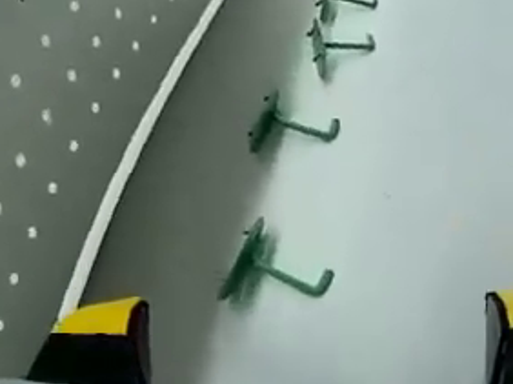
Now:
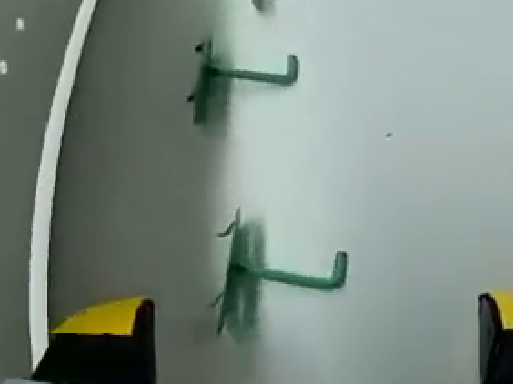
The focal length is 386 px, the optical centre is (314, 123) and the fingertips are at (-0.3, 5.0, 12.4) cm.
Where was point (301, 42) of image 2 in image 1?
[348, 110]
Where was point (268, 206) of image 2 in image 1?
[287, 223]
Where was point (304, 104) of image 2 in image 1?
[336, 157]
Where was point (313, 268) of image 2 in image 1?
[306, 276]
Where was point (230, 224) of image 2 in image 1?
[252, 226]
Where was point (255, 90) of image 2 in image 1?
[302, 139]
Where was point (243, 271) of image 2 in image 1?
[252, 263]
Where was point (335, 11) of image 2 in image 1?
[385, 90]
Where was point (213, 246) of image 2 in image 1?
[237, 239]
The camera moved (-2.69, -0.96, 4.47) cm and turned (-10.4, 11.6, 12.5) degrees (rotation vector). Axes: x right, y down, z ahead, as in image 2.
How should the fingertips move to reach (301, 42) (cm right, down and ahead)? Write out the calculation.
Same point in image 1: (348, 110)
Lens distortion: small
With the camera's turn undone = (348, 110) rotated by (10.4, -11.6, -12.5) degrees = (258, 40)
Disparity in x = 258 - 301 = -43 px
Pixels from centre = 258 - 314 = -56 px
Depth = (focal length * move right - pixels from centre * move ahead) / disparity = (386 * (-2.69) - (-56) * 4.47) / (-43) = (-1038.34 - (-250.32)) / (-43) = -788.02 / (-43) = 18.3 cm
Right of the camera = (x - centre x) * depth / focal length = (301 - 314) * 18.3 / 386 = -0.6 cm
Down from the camera = (y - centre y) * depth / focal length = (42 - 123) * 18.3 / 386 = -3.8 cm
From the fingertips = (right, down, depth) - fingertips = (-0.6, -3.8, 18.3) - (-0.3, 5.0, 12.4) = (-0.3, -8.8, 5.9) cm
Between the fingers? no
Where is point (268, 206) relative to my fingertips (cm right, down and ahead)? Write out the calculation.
Same point in image 1: (287, 223)
Lens distortion: small
With the camera's turn undone = (287, 223) rotated by (10.4, -11.6, -12.5) degrees = (224, 165)
Disparity in x = 224 - 268 = -44 px
Pixels from centre = 224 - 314 = -90 px
Depth = (focal length * move right - pixels from centre * move ahead) / disparity = (386 * (-2.69) - (-90) * 4.47) / (-44) = (-1038.34 - (-402.3)) / (-44) = -636.04 / (-44) = 14.5 cm
Right of the camera = (x - centre x) * depth / focal length = (268 - 314) * 14.5 / 386 = -1.7 cm
Down from the camera = (y - centre y) * depth / focal length = (206 - 123) * 14.5 / 386 = 3.1 cm
From the fingertips = (right, down, depth) - fingertips = (-1.7, 3.1, 14.5) - (-0.3, 5.0, 12.4) = (-1.4, -1.9, 2.1) cm
Between the fingers? no
